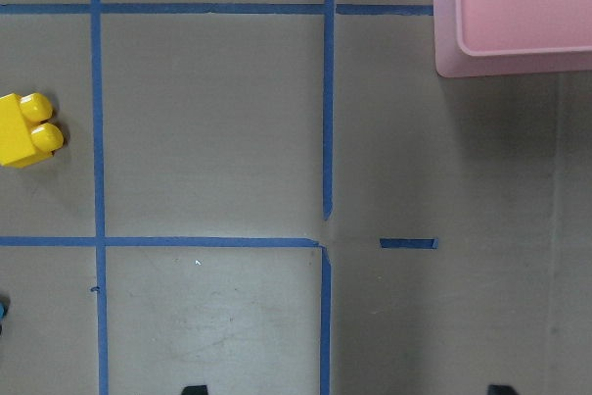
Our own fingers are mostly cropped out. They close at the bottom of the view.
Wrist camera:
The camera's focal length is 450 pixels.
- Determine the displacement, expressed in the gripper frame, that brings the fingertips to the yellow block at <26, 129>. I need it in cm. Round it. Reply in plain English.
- You'd move 30 centimetres left, 12 centimetres up and 30 centimetres forward.
